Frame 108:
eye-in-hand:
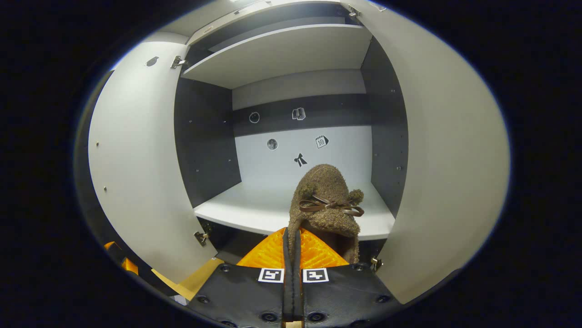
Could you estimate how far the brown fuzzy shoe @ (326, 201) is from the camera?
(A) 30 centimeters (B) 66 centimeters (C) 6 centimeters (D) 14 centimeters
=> (D) 14 centimeters
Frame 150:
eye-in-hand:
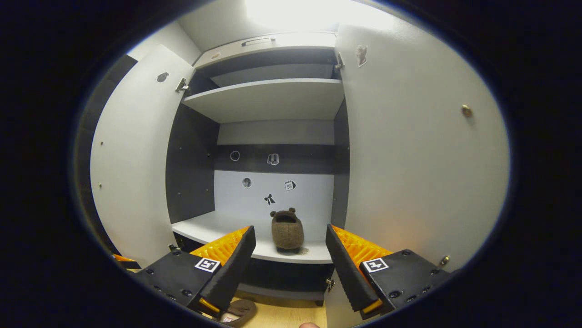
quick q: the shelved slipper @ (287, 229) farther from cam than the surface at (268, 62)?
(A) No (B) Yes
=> (A) No
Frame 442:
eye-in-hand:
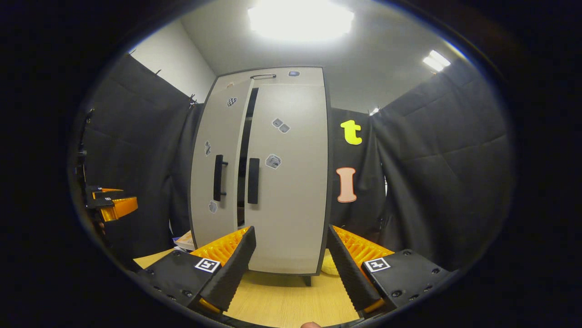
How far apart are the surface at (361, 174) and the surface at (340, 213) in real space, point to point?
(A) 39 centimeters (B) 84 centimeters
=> (A) 39 centimeters
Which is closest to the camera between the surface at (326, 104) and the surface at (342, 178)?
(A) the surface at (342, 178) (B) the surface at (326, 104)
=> (B) the surface at (326, 104)
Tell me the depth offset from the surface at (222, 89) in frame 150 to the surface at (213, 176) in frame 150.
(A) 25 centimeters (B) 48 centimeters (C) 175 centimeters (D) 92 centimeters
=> (A) 25 centimeters
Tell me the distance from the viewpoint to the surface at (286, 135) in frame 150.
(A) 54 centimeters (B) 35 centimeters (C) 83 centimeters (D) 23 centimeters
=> (A) 54 centimeters
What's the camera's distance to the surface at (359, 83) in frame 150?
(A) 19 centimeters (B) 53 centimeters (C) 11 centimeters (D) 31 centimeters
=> (A) 19 centimeters
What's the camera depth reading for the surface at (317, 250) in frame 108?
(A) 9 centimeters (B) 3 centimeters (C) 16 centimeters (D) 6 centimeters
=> (A) 9 centimeters
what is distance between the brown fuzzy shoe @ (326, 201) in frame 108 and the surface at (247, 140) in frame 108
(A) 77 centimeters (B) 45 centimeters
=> (B) 45 centimeters
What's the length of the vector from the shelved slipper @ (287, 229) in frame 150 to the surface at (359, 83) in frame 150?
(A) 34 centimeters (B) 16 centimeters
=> (A) 34 centimeters
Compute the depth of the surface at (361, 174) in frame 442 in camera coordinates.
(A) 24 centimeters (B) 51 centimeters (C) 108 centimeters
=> (C) 108 centimeters
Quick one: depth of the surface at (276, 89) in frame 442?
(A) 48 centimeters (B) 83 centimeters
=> (A) 48 centimeters
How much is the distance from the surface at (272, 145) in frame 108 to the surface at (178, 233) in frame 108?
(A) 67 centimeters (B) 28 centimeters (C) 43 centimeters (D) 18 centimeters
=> (C) 43 centimeters
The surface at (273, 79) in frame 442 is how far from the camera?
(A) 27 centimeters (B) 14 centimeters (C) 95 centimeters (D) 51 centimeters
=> (D) 51 centimeters
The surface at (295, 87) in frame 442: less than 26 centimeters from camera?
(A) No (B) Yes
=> (A) No
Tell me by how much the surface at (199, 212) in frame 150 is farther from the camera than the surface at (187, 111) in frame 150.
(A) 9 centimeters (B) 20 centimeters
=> (A) 9 centimeters
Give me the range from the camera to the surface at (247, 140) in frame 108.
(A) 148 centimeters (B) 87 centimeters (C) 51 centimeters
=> (C) 51 centimeters
